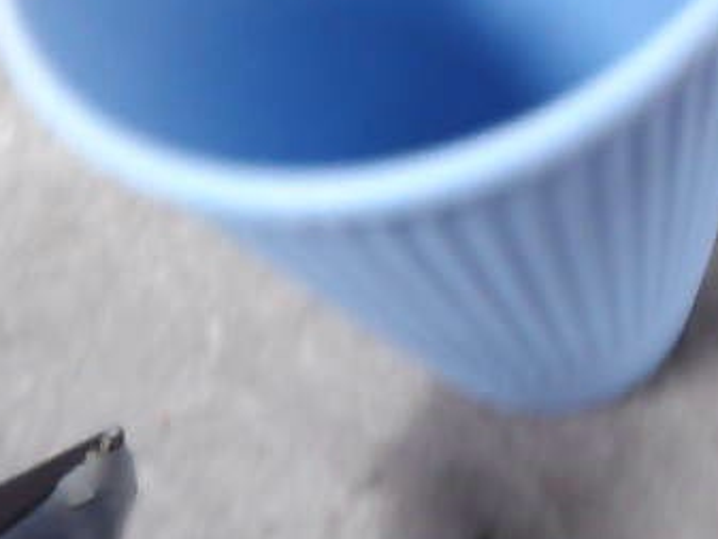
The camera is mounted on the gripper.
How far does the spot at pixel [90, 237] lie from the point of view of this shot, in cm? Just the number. 22
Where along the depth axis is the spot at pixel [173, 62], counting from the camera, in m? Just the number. 0.12
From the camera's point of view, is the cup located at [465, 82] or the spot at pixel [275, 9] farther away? cup located at [465, 82]
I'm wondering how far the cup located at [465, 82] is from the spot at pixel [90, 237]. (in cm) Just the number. 10
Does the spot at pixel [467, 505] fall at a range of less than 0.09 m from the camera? No
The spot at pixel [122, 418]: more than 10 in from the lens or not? No
